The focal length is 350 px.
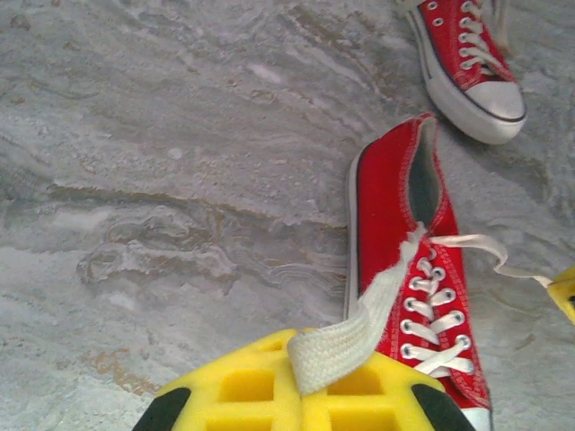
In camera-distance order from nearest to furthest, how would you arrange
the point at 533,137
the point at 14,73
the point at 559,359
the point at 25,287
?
1. the point at 25,287
2. the point at 14,73
3. the point at 559,359
4. the point at 533,137

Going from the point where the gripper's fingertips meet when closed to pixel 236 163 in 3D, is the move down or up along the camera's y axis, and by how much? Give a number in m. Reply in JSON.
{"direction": "up", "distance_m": 0.077}

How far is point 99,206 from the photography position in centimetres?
25.0

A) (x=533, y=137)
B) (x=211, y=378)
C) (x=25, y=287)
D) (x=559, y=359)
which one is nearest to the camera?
(x=211, y=378)

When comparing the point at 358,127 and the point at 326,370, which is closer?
the point at 326,370

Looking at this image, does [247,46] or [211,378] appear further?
[247,46]

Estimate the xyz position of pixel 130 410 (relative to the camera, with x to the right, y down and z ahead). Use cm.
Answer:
(-9.9, 12.0, 21.4)

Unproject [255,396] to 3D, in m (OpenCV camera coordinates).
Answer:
(-0.008, 0.038, 0.074)

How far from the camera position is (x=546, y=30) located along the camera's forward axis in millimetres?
442

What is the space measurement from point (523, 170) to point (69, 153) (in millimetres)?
410

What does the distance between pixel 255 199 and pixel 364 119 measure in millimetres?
133

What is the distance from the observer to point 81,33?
29.2 cm

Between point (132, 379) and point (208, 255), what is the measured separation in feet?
0.301

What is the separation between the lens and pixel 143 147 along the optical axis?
0.272 meters

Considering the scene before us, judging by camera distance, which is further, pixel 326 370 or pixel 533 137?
pixel 533 137

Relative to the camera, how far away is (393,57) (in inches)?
14.35

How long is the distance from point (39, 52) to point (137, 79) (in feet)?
0.251

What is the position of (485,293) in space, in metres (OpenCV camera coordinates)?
(0.165, 0.066, 0.298)

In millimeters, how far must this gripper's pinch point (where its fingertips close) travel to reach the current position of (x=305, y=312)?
170

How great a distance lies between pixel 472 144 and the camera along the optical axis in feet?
1.147

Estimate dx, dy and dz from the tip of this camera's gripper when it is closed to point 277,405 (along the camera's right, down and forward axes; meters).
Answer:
(-0.004, -0.003, -0.034)

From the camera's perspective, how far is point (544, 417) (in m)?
0.273

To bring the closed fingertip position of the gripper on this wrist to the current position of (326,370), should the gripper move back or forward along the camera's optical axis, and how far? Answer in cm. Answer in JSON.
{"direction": "back", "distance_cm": 2.3}

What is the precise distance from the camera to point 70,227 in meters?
0.241

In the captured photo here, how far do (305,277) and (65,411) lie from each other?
0.172 meters

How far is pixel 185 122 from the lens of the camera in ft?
0.940

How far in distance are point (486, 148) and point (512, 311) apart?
159 millimetres
